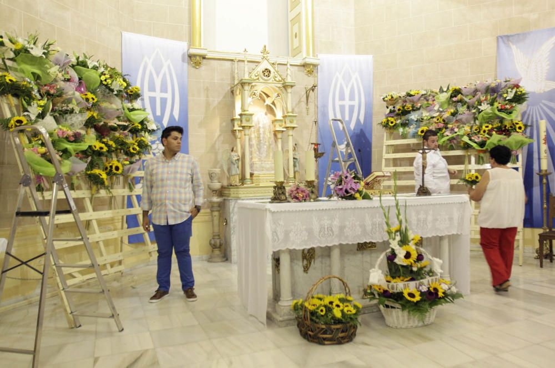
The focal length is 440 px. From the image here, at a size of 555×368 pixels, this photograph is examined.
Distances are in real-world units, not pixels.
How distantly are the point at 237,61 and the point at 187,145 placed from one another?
179 cm

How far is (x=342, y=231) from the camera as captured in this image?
3.91 metres

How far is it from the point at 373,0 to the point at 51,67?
6599 millimetres

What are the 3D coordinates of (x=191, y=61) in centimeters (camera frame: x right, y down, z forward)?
(-151, -216, 770)

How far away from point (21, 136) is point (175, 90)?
3.49 m

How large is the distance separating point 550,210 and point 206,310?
203 inches

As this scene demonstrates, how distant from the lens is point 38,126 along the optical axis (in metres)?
3.33

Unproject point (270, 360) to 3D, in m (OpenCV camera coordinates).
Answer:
(-0.05, 1.24, 3.07)

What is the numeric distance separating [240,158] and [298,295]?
12.9 feet

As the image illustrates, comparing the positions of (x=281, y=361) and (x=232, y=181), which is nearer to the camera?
(x=281, y=361)

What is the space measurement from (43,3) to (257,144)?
12.5 feet

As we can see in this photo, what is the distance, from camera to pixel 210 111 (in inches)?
309

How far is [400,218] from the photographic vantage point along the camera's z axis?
4.12 meters

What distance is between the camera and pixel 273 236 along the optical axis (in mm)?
3654

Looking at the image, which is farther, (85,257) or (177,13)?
(177,13)

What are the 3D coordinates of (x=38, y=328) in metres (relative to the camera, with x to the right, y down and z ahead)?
(-1.53, 0.92, 2.79)

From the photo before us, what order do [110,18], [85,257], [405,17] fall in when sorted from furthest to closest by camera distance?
[405,17] > [110,18] > [85,257]

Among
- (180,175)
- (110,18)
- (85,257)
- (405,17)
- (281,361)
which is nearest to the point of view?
(281,361)

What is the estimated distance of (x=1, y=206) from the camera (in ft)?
16.1

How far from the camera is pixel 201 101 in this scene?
7773 mm

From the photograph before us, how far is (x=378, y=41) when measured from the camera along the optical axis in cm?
886

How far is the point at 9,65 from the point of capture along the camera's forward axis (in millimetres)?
4480
